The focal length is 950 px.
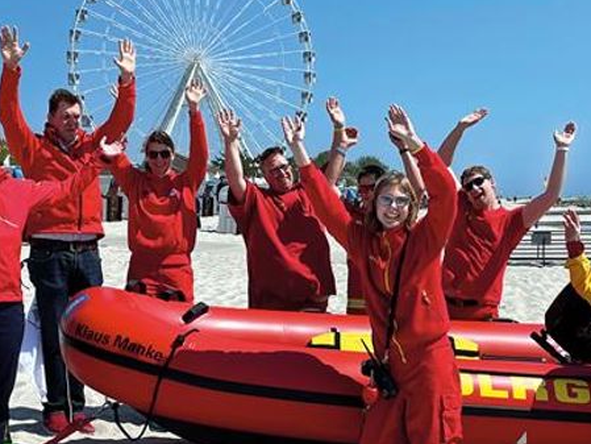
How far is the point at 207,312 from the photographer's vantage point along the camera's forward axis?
14.3 ft

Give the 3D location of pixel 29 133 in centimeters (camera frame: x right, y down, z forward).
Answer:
(-129, -42, 479)

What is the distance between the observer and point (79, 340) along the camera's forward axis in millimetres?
4222

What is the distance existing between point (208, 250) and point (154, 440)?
1294cm

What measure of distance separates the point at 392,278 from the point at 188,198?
1.72 meters

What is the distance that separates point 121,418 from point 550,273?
37.5ft

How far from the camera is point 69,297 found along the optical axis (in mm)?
4843

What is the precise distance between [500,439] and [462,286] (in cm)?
94

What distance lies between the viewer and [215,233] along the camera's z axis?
23.7 metres

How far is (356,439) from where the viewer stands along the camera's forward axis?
12.7 feet

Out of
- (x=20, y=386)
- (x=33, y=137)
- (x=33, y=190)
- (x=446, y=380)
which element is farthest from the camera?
(x=20, y=386)

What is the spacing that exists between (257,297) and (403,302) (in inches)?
65.7

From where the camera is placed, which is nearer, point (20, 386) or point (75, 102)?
point (75, 102)

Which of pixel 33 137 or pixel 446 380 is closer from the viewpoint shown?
pixel 446 380

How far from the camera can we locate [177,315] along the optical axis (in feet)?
14.1

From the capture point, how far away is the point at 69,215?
15.5 ft

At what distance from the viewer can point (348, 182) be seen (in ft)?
179

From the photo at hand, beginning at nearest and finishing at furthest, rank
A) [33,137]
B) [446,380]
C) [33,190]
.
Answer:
[446,380] → [33,190] → [33,137]

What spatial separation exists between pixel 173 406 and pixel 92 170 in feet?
3.88

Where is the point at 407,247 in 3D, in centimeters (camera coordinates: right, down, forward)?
(40, 9, 336)

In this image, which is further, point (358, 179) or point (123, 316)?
point (358, 179)

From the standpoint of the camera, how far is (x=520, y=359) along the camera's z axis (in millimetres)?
4297

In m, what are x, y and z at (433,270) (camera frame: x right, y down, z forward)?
(0.49, 0.17, 3.34)
